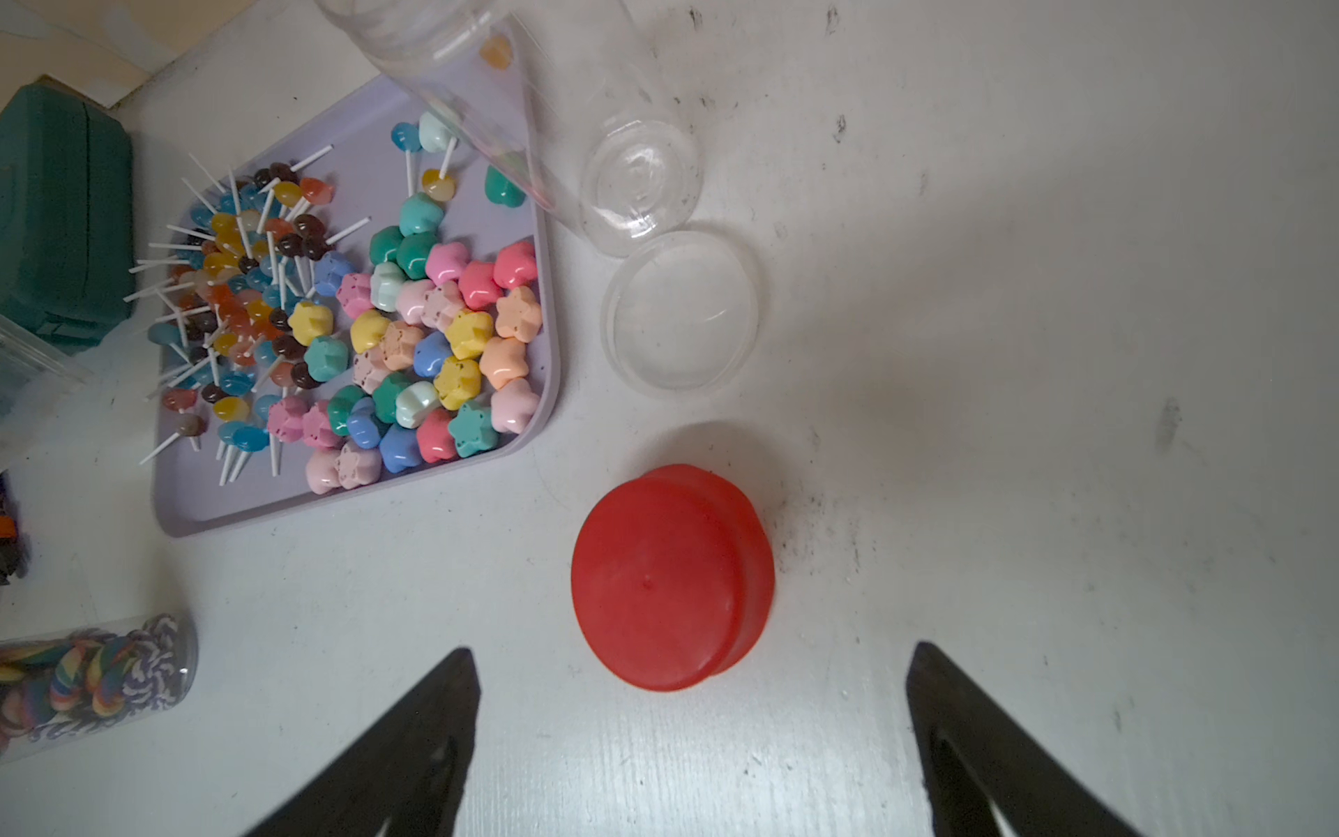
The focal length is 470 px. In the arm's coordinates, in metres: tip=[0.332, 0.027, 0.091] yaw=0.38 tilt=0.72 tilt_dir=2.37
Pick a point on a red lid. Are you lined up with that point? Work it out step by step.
Red lid: pixel (670, 575)
Going straight down, the gripper lands at: (743, 617)
Offset right in the image ≈ -0.024 m
Offset up in the image ≈ 0.011 m
Image right, in the arm's axes = (cos(yaw), sin(yaw)) = (cos(0.38), sin(0.38)) = (0.929, 0.371)
Image up, in the arm's axes = (-sin(yaw), cos(yaw)) = (-0.371, 0.929)
Move = offset right · image right + offset up · image up = -0.024 · (0.929, 0.371) + 0.011 · (-0.371, 0.929) = (-0.026, 0.001) m
New position = tip + move = (0.332, 0.027) + (-0.026, 0.001) = (0.306, 0.028) m
Distance to move = √((-0.026)² + 0.001²) = 0.026 m
Lined up (within 0.02 m)? 0.026 ≥ 0.02, so no
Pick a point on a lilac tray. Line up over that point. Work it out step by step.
Lilac tray: pixel (238, 501)
Going straight down, the gripper lands at: (743, 617)
Offset right in the image ≈ -0.318 m
Offset up in the image ≈ 0.032 m
Image right, in the arm's axes = (cos(yaw), sin(yaw)) = (cos(0.38), sin(0.38)) = (0.929, 0.371)
Image up, in the arm's axes = (-sin(yaw), cos(yaw)) = (-0.371, 0.929)
Move = offset right · image right + offset up · image up = -0.318 · (0.929, 0.371) + 0.032 · (-0.371, 0.929) = (-0.307, -0.088) m
New position = tip + move = (0.332, 0.027) + (-0.307, -0.088) = (0.025, -0.061) m
Distance to move = √((-0.307)² + (-0.088)²) = 0.319 m
Already lined up (within 0.02 m)? 0.319 ≥ 0.02, so no
